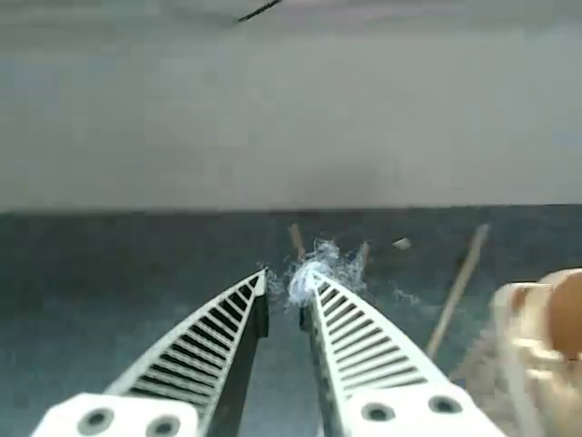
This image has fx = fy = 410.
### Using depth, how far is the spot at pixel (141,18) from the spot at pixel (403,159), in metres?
Around 0.252 m.

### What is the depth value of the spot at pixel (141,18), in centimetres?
Around 29.5 cm.

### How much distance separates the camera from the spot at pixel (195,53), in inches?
Around 12.3 in.

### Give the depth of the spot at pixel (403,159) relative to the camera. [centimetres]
Around 39.4 cm.

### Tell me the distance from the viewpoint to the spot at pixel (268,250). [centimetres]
Around 40.6 cm.

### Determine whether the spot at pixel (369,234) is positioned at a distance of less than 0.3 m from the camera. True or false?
False.

